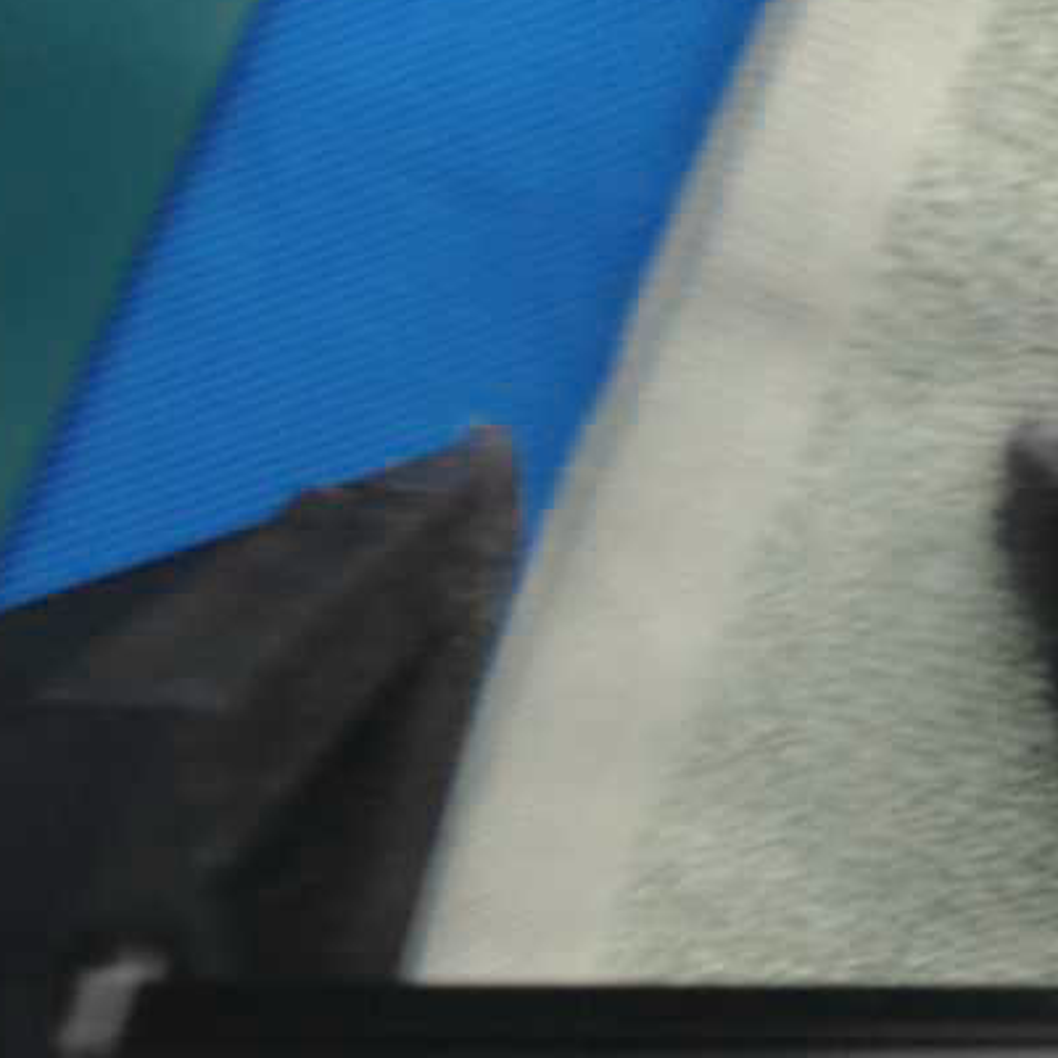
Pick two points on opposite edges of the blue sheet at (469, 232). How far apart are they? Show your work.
Physical size ≈ 4.1 cm
Edge pixels: (215, 109), (626, 308)
Size in the image = √((626 - 215)² + (308 - 109)²) = 457 px
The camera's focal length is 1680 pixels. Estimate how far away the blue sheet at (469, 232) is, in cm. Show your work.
Depth = focal length · physical size / size in the image = 1680 · 4.1 / 457 = 15.1 cm
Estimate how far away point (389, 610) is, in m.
0.130
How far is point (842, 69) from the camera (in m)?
0.134
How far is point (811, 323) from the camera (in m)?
0.135
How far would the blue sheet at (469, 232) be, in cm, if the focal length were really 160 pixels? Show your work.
Depth = focal length · physical size / size in the image = 160 · 4.1 / 457 = 1.4 cm
